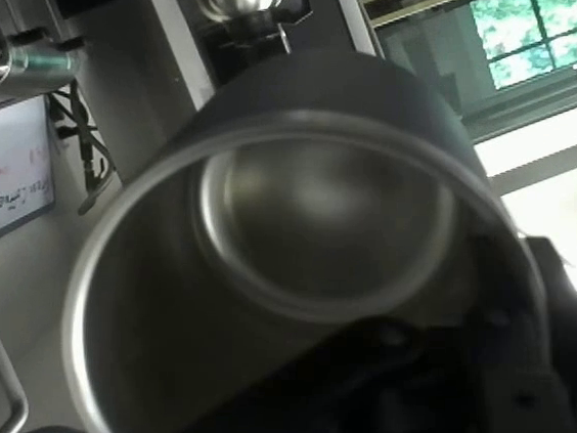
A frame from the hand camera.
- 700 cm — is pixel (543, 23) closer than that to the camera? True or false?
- True
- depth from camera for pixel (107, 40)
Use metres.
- 1.521 m
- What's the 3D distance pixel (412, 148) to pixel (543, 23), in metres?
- 4.929 m
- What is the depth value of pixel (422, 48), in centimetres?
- 486.6 cm
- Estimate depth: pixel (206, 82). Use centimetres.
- 146.8 cm
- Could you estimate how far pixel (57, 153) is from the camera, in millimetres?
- 1497 mm
